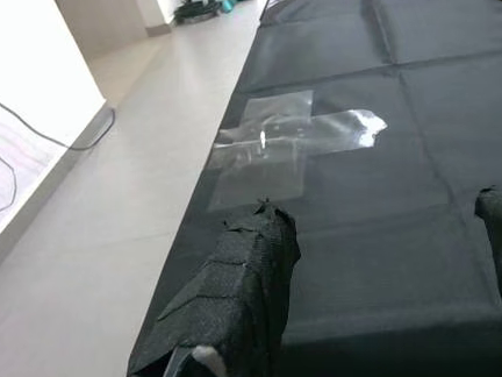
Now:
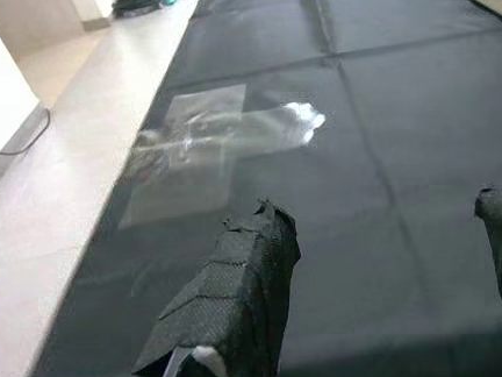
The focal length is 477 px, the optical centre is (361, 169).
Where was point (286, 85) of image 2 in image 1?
[350, 92]
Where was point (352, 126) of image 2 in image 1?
[413, 131]
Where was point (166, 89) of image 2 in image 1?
[239, 93]
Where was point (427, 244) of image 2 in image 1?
[484, 239]
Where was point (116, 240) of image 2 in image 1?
[205, 223]
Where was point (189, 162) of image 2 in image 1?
[267, 158]
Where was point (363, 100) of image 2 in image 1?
[423, 108]
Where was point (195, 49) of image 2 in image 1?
[265, 56]
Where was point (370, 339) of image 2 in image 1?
[432, 317]
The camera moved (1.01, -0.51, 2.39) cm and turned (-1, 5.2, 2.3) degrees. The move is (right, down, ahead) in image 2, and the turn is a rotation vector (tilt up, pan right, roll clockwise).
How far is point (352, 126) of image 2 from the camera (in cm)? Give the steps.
Match in image 1: (413, 131)
Lens distortion: small
Without the rotation = (413, 131) rotated by (1, -5.2, -2.3) degrees = (368, 122)
Disparity in x = 368 - 352 = 16 px
Pixels from centre = 368 - 361 = 7 px
Depth = (focal length * move right - pixels from centre * move ahead) / disparity = (477 * 1.01 - 7 * 2.39) / 16 = (481.77 - 16.73) / 16 = 465.04 / 16 = 29.1 cm
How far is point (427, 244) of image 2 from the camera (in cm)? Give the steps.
Match in image 1: (484, 239)
Lens distortion: small
Without the rotation = (484, 239) rotated by (1, -5.2, -2.3) degrees = (441, 225)
Disparity in y = 225 - 244 = -19 px
Pixels from centre = 225 - 169 = 56 px
Depth = (focal length * move down - pixels from centre * move ahead) / disparity = (477 * (-0.51) - 56 * 2.39) / (-19) = (-243.27 - 133.84) / (-19) = -377.11 / (-19) = 19.8 cm
